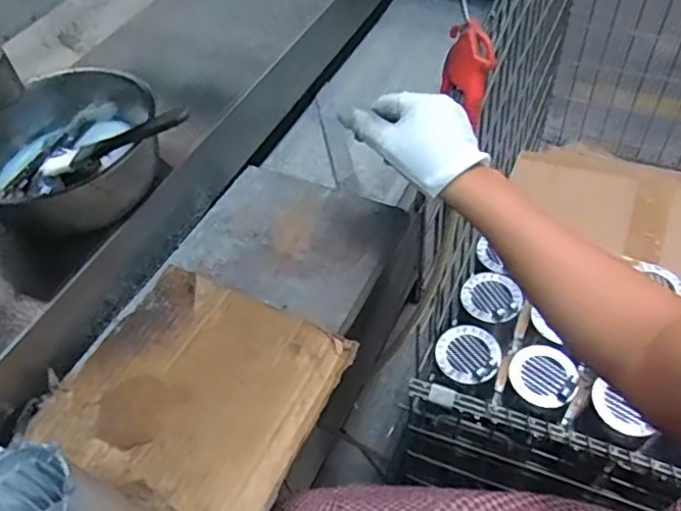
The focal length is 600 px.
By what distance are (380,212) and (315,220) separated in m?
0.068

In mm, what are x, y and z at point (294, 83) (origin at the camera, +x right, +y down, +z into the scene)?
(-60, -227, 779)

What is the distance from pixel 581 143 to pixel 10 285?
4.605ft

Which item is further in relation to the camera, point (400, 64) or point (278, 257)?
point (400, 64)

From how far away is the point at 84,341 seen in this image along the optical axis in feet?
1.835

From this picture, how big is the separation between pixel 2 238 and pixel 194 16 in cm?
38.0

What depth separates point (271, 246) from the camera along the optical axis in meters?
0.606

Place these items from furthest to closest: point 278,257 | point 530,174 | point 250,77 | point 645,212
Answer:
point 530,174 → point 645,212 → point 250,77 → point 278,257

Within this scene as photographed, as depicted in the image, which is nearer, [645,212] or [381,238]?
[381,238]

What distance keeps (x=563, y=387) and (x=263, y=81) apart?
539 mm

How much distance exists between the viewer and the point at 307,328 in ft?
1.735

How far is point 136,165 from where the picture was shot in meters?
0.547

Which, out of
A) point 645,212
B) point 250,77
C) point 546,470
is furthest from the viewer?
point 645,212

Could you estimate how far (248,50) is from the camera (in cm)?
75.1

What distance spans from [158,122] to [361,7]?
1.761 ft

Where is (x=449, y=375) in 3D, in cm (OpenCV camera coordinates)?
(14.8, 16.2, 81.3)

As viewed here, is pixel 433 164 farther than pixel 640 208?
No

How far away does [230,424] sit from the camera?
47.9cm

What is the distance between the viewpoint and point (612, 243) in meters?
1.269

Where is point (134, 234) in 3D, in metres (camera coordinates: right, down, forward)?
(-0.206, -0.022, 0.598)

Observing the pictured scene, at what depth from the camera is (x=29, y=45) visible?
1.019 meters

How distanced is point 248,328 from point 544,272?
10.13 inches

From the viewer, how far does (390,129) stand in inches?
19.81
